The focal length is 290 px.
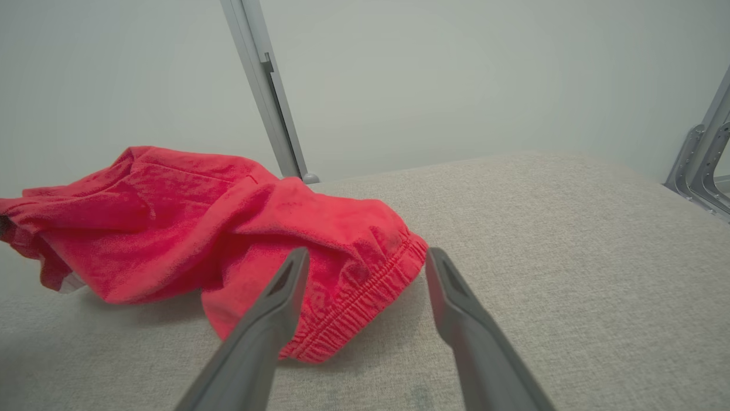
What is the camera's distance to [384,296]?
0.14 meters

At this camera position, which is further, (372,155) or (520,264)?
(372,155)

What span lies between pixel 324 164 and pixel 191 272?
554 mm

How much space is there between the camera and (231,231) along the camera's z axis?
0.17 metres

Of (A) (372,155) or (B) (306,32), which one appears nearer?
(B) (306,32)

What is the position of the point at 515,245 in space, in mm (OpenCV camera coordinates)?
(124, 33, 236)

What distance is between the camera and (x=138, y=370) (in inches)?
6.92

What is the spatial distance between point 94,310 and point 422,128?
63.4cm

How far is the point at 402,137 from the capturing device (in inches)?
27.02

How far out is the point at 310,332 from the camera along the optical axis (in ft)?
0.46

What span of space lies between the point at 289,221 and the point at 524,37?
660 millimetres

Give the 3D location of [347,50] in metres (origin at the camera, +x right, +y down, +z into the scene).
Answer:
(-0.036, -0.305, 0.594)

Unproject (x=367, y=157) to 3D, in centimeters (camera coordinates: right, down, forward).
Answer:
(0.4, -11.5, 71.0)

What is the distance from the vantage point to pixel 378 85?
628mm

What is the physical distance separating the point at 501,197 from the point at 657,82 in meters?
0.66

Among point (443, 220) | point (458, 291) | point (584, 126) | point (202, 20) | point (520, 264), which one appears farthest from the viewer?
point (584, 126)

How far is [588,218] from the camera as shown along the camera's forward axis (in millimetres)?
256

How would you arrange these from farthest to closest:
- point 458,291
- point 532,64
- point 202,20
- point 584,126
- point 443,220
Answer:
point 584,126 > point 532,64 > point 202,20 > point 443,220 > point 458,291

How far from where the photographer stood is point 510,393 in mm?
56

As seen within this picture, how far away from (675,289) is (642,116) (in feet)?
2.34

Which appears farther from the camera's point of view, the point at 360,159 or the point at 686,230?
the point at 360,159

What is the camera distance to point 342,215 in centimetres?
15.7

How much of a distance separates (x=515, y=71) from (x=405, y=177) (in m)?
0.43
